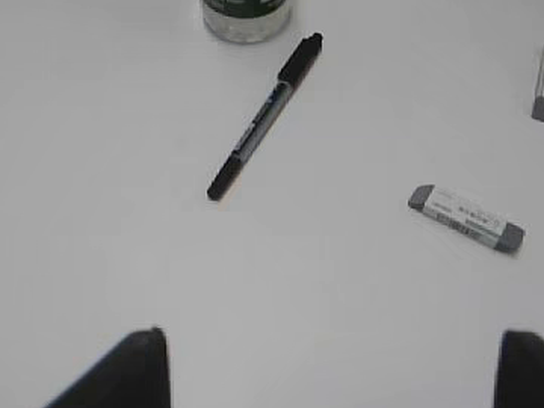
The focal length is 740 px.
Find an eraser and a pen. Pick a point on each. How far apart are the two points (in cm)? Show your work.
Eraser: at (466, 218), depth ≈ 41.3 cm
Pen: at (266, 117), depth ≈ 44.7 cm
Gap in the image plane ≈ 12.8 cm
Depth gap = 44.7 − 41.3 = 3.4 cm
Total distance = √(gap in the image plane² + depth gap²) = √(12.8² + 3.4²) = 13.2 cm
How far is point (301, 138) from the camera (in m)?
0.449
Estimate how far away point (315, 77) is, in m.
0.476
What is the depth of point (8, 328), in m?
0.374
